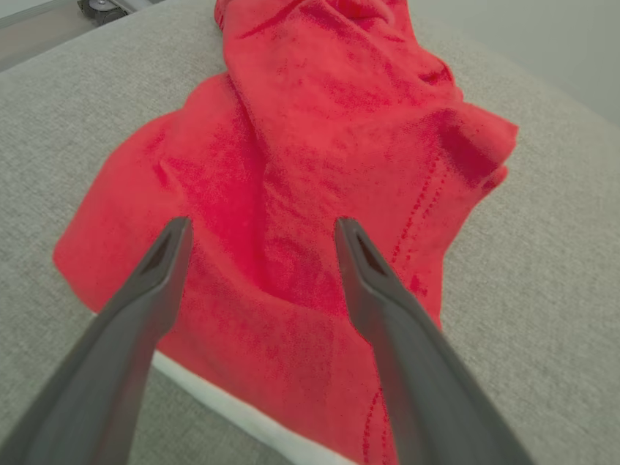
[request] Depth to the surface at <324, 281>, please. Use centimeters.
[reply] Close to 12.1 centimeters.
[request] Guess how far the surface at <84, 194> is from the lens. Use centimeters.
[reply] Looks like 13.2 centimeters.
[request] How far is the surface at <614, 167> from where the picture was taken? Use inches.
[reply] Approximately 10.1 inches.
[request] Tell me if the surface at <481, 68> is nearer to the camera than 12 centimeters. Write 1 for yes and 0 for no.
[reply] 0
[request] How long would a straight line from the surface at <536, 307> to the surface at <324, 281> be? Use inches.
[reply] ~4.0 inches
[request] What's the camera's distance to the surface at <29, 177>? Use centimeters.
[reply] Its depth is about 12.8 centimeters.
